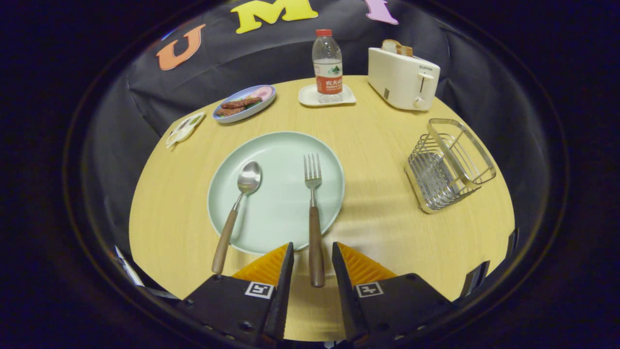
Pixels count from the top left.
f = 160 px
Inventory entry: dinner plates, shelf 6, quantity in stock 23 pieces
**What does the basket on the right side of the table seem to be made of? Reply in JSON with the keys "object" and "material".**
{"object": "basket", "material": "metal"}

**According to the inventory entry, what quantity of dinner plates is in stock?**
23 pieces

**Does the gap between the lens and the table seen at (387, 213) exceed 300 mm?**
no

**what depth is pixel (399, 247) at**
155 mm

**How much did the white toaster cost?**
The photo can't show what the toaster cost.

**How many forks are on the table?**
Just one fork.

